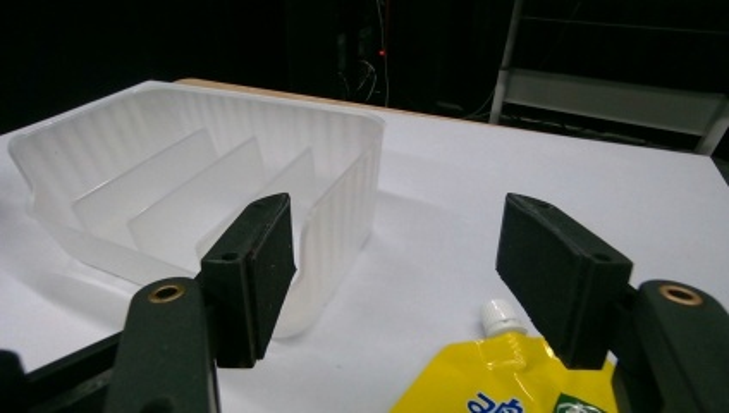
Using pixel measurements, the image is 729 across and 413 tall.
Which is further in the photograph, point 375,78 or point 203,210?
point 375,78

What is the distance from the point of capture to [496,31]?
1715 millimetres

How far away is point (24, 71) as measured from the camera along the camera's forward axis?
3.392ft

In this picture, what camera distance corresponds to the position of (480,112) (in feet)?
6.309

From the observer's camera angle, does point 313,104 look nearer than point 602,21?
Yes

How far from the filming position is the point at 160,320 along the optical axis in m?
0.060

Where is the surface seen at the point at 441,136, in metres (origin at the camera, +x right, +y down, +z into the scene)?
(0.090, -0.080, 0.434)

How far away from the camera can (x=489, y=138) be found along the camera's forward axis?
429 millimetres

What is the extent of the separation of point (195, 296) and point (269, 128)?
0.826 feet

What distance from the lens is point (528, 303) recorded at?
8.6cm

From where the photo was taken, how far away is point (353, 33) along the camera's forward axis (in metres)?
1.891

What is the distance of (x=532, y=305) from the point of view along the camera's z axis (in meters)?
0.085

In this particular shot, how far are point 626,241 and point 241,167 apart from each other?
0.998 ft

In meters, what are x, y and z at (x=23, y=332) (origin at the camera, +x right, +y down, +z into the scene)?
(-0.211, 0.079, 0.230)

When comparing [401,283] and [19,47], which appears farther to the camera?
[19,47]

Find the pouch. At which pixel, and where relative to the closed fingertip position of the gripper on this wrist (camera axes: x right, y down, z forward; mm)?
(506, 379), offset (63, 81, 76)

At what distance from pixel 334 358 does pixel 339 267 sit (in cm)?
5.7

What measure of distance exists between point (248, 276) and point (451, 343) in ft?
0.559
